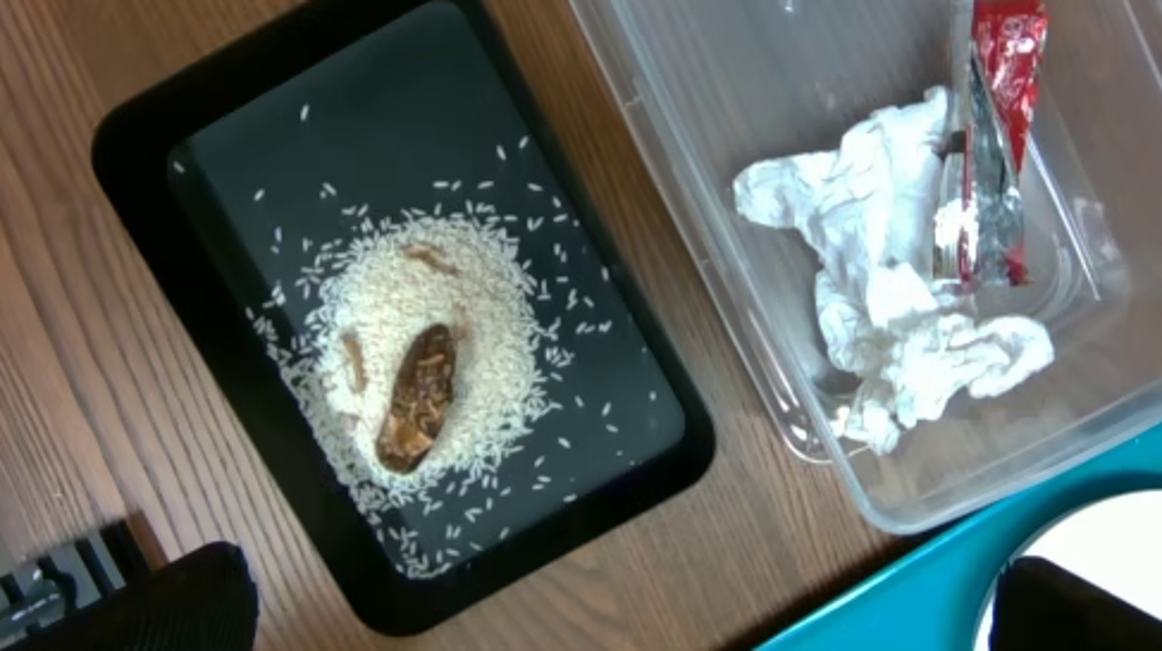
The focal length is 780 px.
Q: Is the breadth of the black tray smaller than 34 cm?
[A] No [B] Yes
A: B
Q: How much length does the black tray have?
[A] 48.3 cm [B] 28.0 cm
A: B
